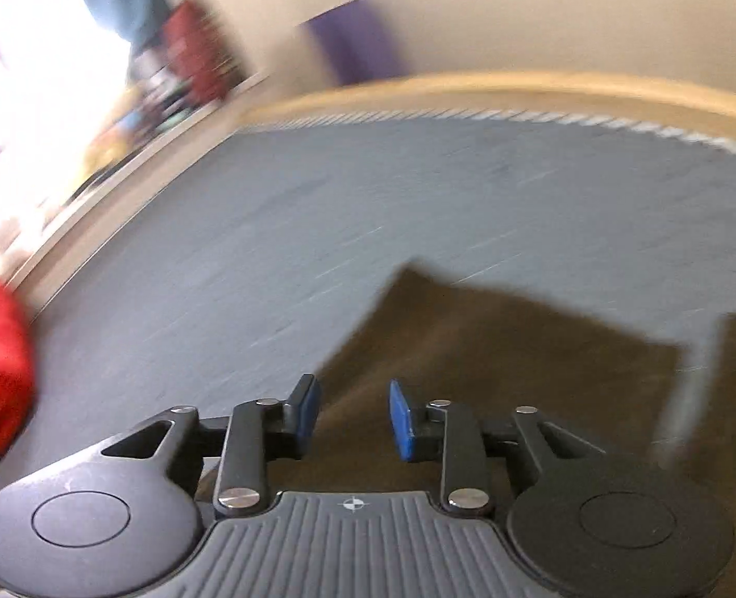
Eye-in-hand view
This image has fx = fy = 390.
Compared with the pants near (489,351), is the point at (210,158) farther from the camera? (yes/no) yes
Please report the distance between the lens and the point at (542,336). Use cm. approx. 21.2 centimetres
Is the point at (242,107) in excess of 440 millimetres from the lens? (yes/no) yes
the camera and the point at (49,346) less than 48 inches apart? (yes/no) yes
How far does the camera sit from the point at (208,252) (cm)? approx. 51.5 centimetres
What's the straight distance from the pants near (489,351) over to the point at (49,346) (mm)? approx. 869 millimetres
